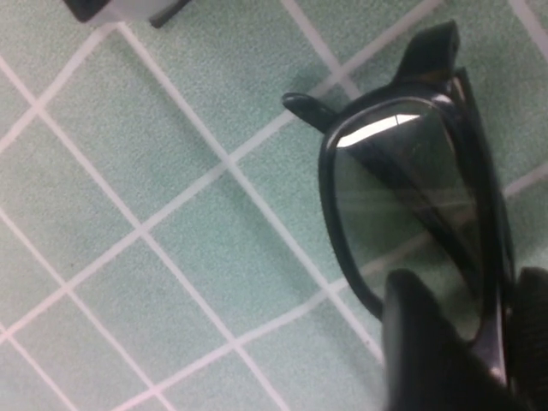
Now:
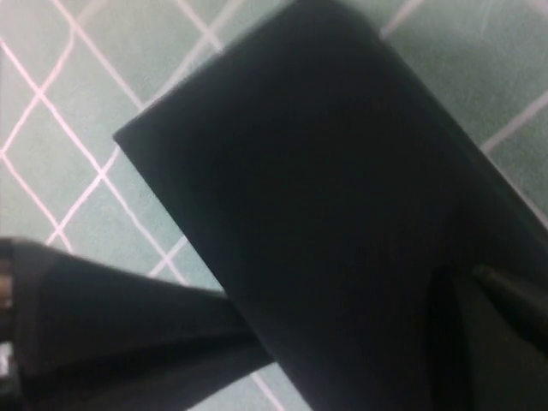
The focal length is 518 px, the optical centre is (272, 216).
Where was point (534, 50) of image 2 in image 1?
out of view
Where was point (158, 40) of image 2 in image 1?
out of view
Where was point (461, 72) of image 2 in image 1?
out of view
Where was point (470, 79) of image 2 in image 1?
out of view
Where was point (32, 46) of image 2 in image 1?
out of view
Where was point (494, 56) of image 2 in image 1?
out of view
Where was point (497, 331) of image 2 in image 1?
on the gripper
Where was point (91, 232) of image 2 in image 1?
out of view
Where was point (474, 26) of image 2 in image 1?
out of view
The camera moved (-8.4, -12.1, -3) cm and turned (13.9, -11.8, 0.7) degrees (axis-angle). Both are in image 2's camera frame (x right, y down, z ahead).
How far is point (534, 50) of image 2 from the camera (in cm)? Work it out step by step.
In image 1: out of view, so can't triangulate
Depth ≈ 16.8 cm
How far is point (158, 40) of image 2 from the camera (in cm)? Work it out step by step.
In image 1: out of view, so can't triangulate
Depth ≈ 23.4 cm
